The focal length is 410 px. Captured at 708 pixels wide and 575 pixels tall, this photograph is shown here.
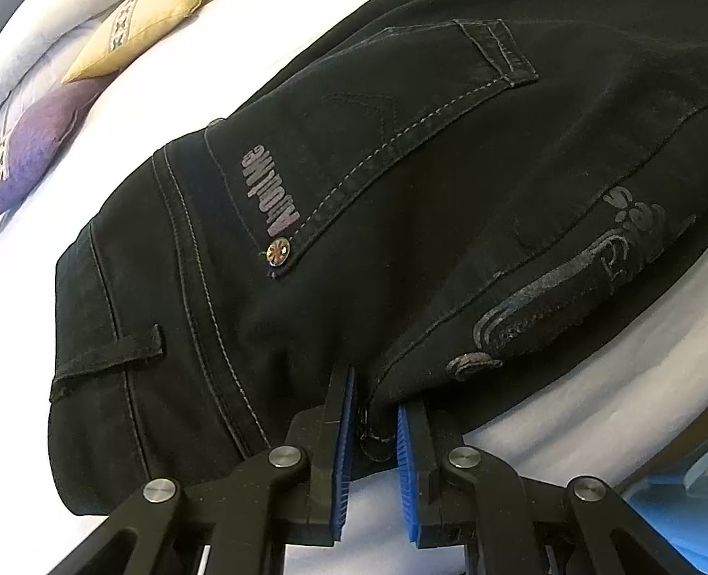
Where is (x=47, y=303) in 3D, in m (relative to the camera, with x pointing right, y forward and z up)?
(-0.345, 0.364, -0.020)

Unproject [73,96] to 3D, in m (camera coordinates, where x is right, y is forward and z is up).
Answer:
(-0.585, 0.626, 0.388)

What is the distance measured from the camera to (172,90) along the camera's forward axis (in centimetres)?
48.4

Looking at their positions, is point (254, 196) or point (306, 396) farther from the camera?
point (254, 196)

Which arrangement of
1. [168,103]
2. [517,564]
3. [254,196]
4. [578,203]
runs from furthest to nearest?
[168,103] → [254,196] → [578,203] → [517,564]

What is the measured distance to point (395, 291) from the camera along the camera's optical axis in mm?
128

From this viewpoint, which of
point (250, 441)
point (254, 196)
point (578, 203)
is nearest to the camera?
point (578, 203)

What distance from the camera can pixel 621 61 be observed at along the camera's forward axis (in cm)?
10.9

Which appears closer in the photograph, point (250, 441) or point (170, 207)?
point (250, 441)

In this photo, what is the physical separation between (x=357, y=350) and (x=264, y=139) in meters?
0.103

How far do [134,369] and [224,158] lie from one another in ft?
0.336

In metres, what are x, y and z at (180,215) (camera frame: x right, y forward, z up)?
(-0.080, 0.174, 0.033)

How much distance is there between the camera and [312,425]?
0.308 ft

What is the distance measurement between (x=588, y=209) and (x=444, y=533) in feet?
0.294

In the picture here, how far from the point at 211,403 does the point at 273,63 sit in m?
0.378

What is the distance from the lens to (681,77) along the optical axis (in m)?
0.097

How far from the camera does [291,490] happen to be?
0.073 m

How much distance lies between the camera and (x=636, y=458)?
9.6 centimetres

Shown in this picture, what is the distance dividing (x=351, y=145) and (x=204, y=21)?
73.3cm

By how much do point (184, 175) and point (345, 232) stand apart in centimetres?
10.3

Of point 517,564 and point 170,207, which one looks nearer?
point 517,564

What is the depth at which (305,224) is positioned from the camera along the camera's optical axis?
142mm

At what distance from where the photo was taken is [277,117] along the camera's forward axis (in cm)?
17.1
